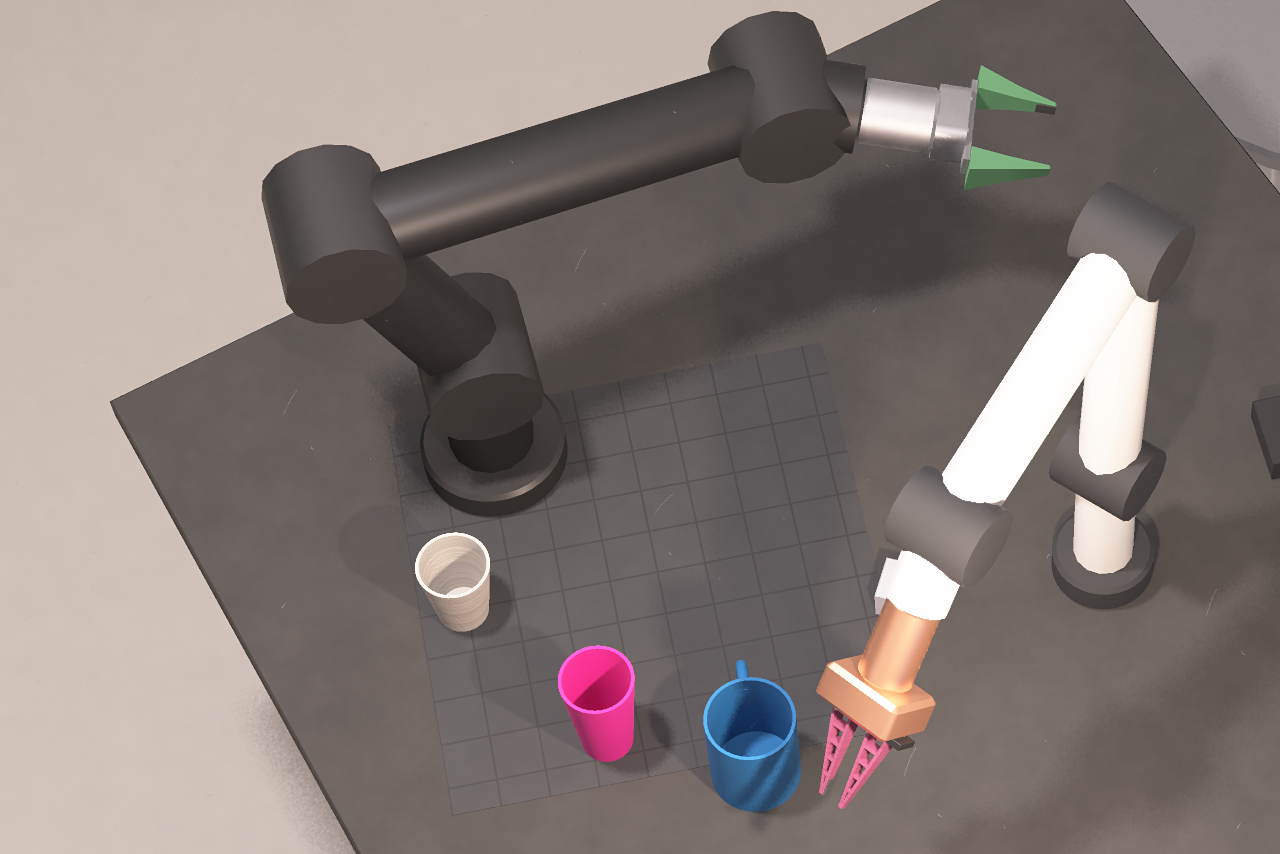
What's the distance to the cup seen at <456, 579> from the camera position?
Answer:
about 3.33 m
What's the camera's distance to point <458, 334>?
Answer:
about 3.18 m
is point <306, 488> behind point <921, 576> depth-wise
Reply YES or NO.
Answer:
YES
Need the camera-distance difference: point <404, 158> minus point <449, 595>.
Answer:
about 1.50 m
Give me the range from the camera to the mug seen at <752, 742>.
Answer:
about 3.23 m
How far from the camera would you say point <1148, 573> is?
Answer:
about 3.26 m
